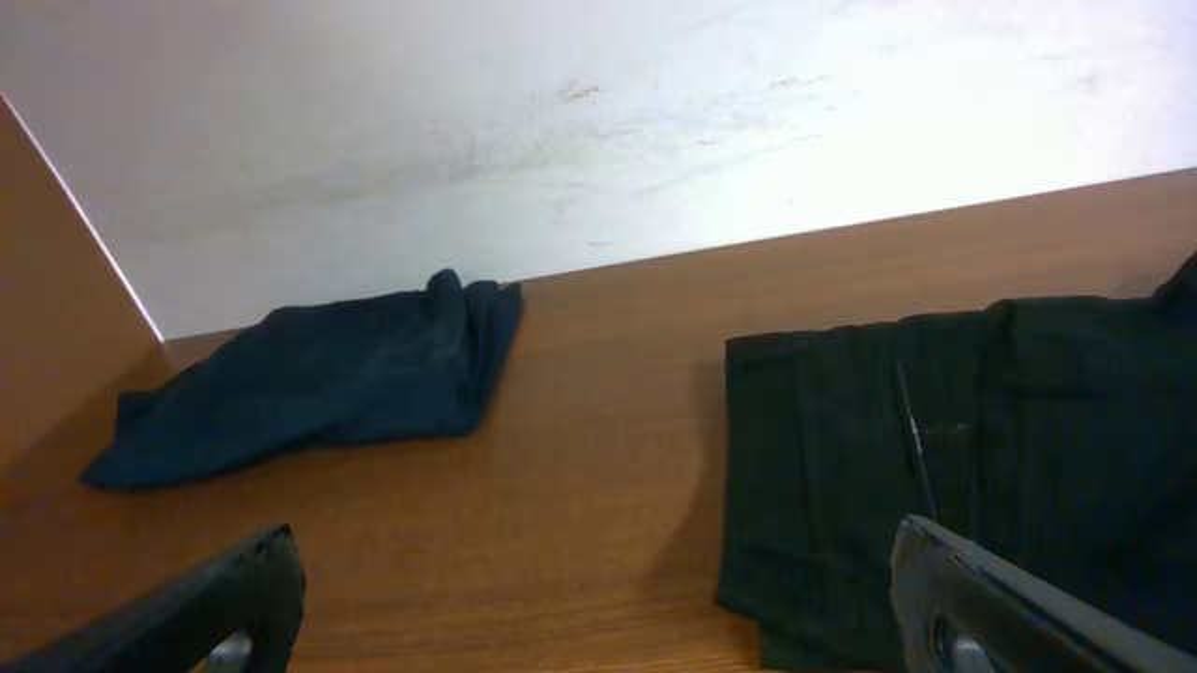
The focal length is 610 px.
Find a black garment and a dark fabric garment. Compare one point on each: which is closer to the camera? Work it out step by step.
Black garment: pixel (1053, 380), depth ≈ 34.4 cm
Dark fabric garment: pixel (367, 371), depth ≈ 47.0 cm
Compare the depths: 34.4 < 47.0
Closer to the camera: black garment
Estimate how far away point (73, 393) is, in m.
0.597
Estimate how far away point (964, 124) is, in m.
0.557
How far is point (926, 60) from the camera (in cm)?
53.1
